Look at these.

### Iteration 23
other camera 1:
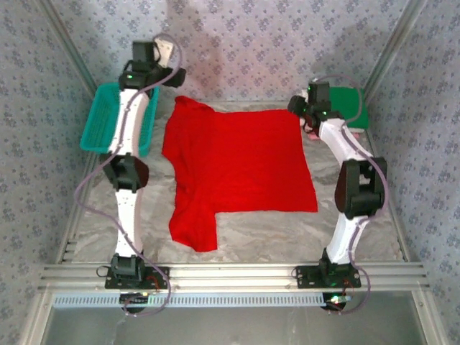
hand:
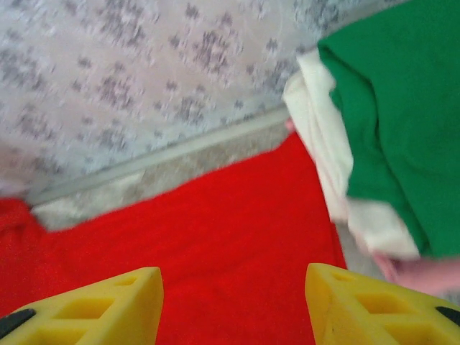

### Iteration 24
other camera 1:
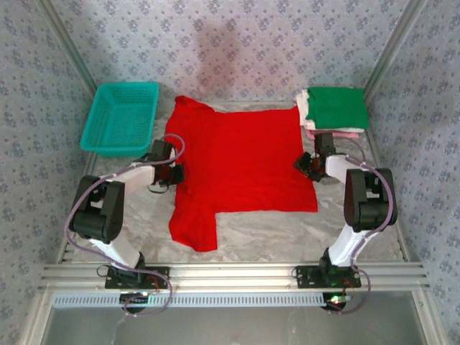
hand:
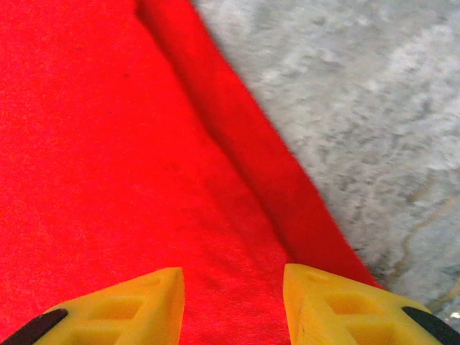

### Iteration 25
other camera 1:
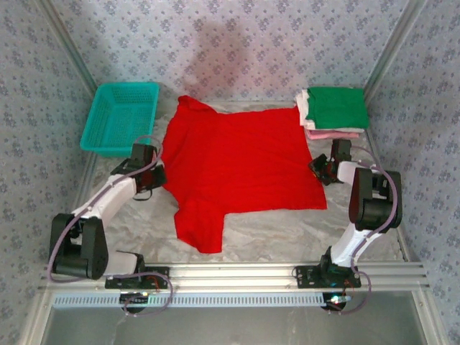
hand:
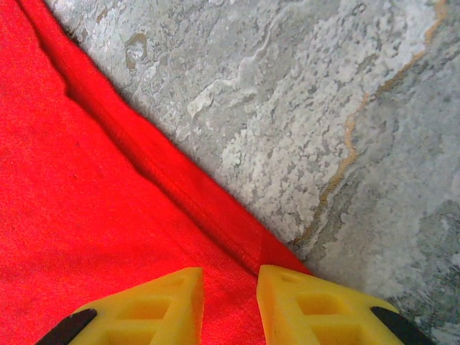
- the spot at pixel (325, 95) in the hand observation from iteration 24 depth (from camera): 3.4 inches
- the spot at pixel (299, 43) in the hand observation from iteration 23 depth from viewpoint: 11.3 inches
